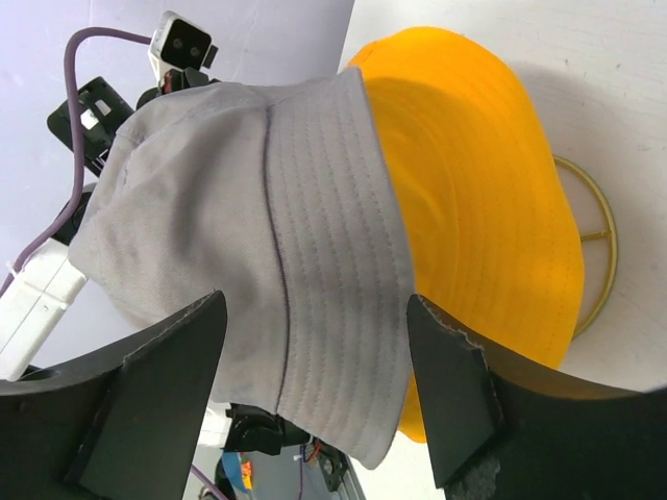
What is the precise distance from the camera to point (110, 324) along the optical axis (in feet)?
2.627

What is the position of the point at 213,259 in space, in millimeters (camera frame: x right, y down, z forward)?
(-48, 1, 163)

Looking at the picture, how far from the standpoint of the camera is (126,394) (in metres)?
0.076

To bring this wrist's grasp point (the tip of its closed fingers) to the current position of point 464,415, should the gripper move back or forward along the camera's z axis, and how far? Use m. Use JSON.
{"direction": "back", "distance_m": 0.060}

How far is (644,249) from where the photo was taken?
22.6 cm

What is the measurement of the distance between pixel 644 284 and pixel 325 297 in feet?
0.626

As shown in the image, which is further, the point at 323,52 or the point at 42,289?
the point at 323,52

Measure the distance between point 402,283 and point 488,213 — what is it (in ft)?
0.188

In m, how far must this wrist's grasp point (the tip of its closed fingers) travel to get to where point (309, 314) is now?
0.009

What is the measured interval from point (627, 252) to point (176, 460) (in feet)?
0.831

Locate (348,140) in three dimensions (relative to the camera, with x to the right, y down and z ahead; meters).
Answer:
(0.006, -0.043, 0.152)

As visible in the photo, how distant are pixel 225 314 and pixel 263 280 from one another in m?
0.019

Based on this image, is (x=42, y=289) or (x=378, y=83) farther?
(x=42, y=289)

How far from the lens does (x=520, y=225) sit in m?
0.171

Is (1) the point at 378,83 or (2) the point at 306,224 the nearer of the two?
(2) the point at 306,224

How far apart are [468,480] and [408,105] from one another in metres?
0.158

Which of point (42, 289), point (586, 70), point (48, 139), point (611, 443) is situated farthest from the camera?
point (48, 139)

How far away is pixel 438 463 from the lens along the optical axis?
10.8cm

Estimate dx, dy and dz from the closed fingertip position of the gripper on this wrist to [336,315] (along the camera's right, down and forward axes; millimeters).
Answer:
(7, 6, 4)

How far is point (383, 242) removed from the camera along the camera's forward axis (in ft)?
0.482

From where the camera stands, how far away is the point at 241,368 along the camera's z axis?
172 millimetres

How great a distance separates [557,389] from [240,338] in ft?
0.412

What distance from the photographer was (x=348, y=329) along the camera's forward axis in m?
0.154

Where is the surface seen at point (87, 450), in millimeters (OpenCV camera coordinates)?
(-39, 31, 64)

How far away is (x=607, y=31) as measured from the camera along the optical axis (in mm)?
248

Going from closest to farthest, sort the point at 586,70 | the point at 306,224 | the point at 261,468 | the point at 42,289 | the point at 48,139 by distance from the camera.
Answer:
1. the point at 306,224
2. the point at 586,70
3. the point at 42,289
4. the point at 48,139
5. the point at 261,468

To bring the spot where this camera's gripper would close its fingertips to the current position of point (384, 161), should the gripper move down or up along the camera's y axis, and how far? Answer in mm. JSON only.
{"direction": "up", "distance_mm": 50}
